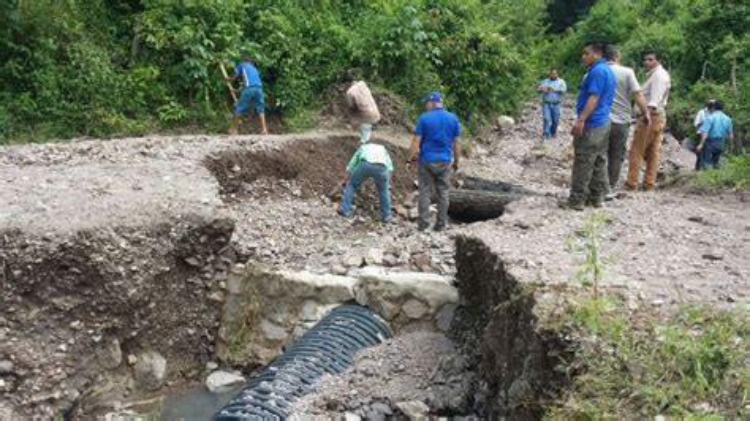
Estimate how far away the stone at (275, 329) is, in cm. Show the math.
Endpoints: (259, 324), (286, 338)
Physical size ≈ 35.3 cm
Size in pixels = √((286 - 259)² + (338 - 324)²) = 30 px
Focal length ≈ 730 px
Depth = focal length × physical size / size in pixels = 730 × 35.3 / 30 = 859.0 cm
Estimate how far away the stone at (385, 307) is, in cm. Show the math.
Endpoints: (372, 299), (395, 317)
Physical size ≈ 32.2 cm
Size in pixels = √((395 - 372)² + (317 - 299)²) = 29 px
Depth = focal length × physical size / size in pixels = 730 × 32.2 / 29 = 810.6 cm
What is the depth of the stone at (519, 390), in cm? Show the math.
Endpoints: (519, 377), (519, 404)
Physical size ≈ 18.7 cm
Size in pixels = 404 - 377 = 27 px
Depth = focal length × physical size / size in pixels = 730 × 18.7 / 27 = 505.6 cm
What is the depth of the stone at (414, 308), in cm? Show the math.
Endpoints: (401, 308), (428, 308)
Physical size ≈ 29.1 cm
Size in pixels = 428 - 401 = 27 px
Depth = focal length × physical size / size in pixels = 730 × 29.1 / 27 = 786.8 cm
